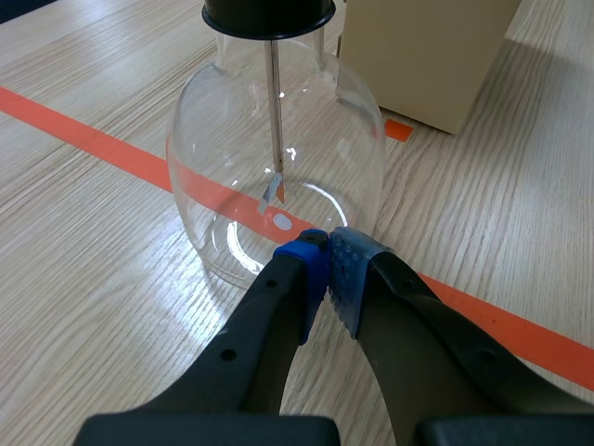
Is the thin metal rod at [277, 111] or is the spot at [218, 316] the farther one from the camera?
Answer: the spot at [218, 316]
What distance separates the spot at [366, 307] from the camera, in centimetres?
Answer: 10.6 cm
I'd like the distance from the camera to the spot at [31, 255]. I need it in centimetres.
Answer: 19.2 cm
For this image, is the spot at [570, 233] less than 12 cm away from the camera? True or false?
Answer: false
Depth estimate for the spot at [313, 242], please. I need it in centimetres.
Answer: 11.4 cm
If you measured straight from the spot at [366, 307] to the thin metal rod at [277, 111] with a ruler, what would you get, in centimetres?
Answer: 6.7 cm
